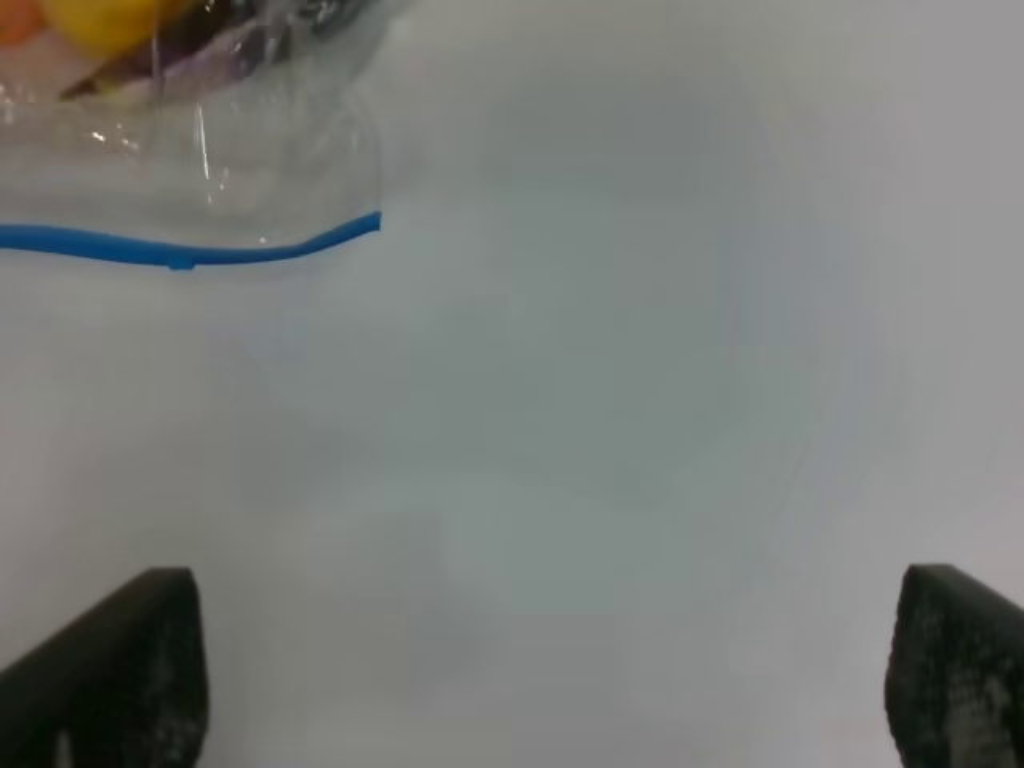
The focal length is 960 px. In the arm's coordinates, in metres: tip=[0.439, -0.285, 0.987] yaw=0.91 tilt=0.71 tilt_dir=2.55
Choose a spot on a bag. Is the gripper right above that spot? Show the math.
Bag: pixel (180, 135)
Where the gripper would land: (560, 685)
Gap right in the picture ≈ -0.174 m
Gap up in the picture ≈ 0.251 m
Picture right, in the arm's axes = (cos(yaw), sin(yaw)) = (cos(0.91), sin(0.91)) = (0.614, 0.790)
Picture up, in the arm's axes = (-sin(yaw), cos(yaw)) = (-0.790, 0.614)
Move = gap right × picture right + gap up × picture up = -0.174 × (0.614, 0.790) + 0.251 × (-0.790, 0.614) = (-0.305, 0.017) m
New position = tip + move = (0.439, -0.285) + (-0.305, 0.017) = (0.134, -0.268) m
Length of the move = √((-0.305)² + 0.017²) = 0.305 m
Lined up (within 0.02 m)? 0.305 ≥ 0.02, so no
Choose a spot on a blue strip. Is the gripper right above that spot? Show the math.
Blue strip: pixel (84, 244)
Where the gripper would land: (560, 685)
Gap right in the picture ≈ -0.211 m
Gap up in the picture ≈ 0.193 m
Picture right, in the arm's axes = (cos(yaw), sin(yaw)) = (cos(0.91), sin(0.91)) = (0.614, 0.790)
Picture up, in the arm's axes = (-sin(yaw), cos(yaw)) = (-0.790, 0.614)
Move = gap right × picture right + gap up × picture up = -0.211 × (0.614, 0.790) + 0.193 × (-0.790, 0.614) = (-0.282, -0.048) m
New position = tip + move = (0.439, -0.285) + (-0.282, -0.048) = (0.157, -0.333) m
Length of the move = √((-0.282)² + (-0.048)²) = 0.286 m
Lined up (within 0.02 m)? 0.286 ≥ 0.02, so no
